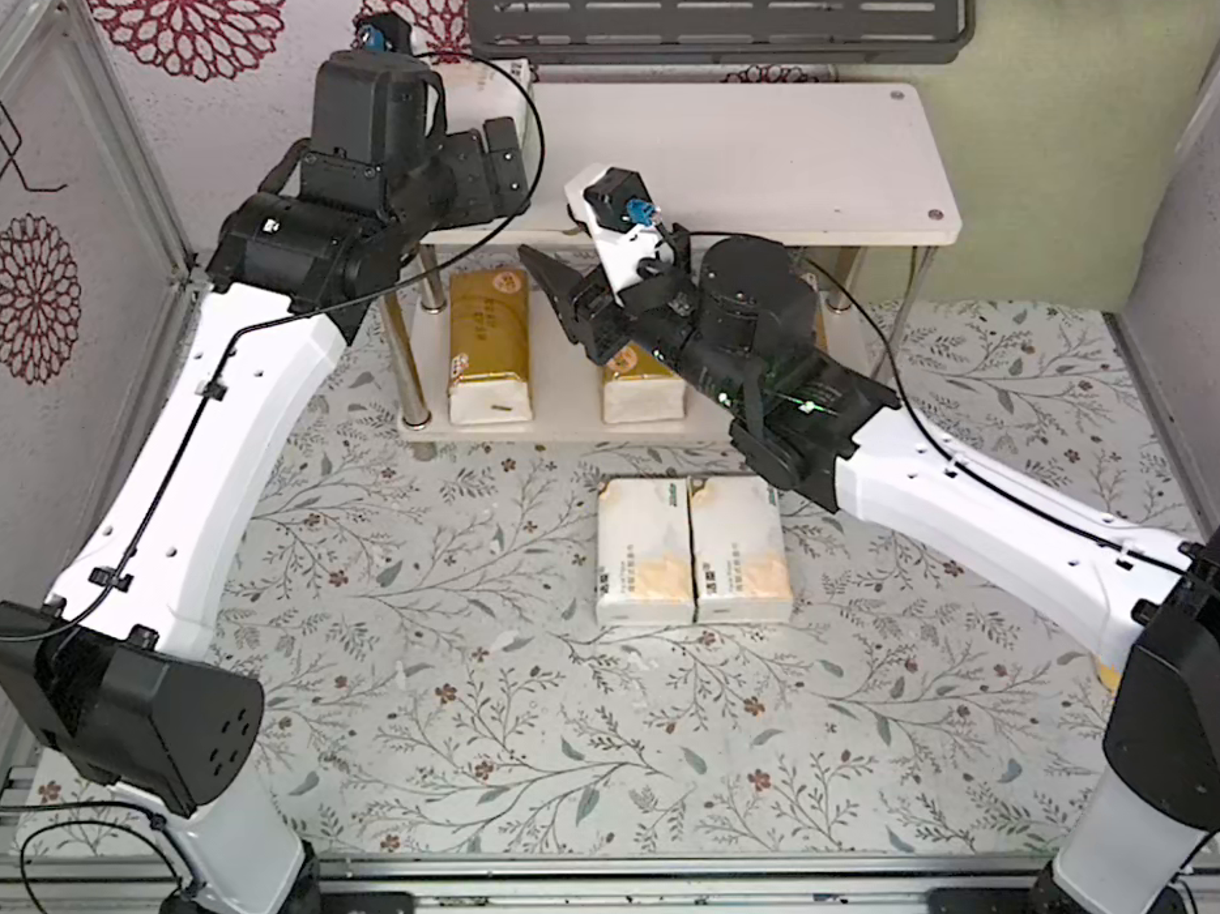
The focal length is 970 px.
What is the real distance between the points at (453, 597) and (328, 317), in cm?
51.0
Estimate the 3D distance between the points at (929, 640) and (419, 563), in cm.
49.7
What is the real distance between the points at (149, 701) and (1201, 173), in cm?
114.4
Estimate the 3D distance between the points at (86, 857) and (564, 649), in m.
0.430
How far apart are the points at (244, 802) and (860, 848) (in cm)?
50.4
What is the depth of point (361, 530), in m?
0.996
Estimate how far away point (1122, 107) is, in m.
0.991
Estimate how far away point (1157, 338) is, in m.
1.180
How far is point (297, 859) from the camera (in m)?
0.658
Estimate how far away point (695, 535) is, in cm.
93.1
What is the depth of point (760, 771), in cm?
84.6
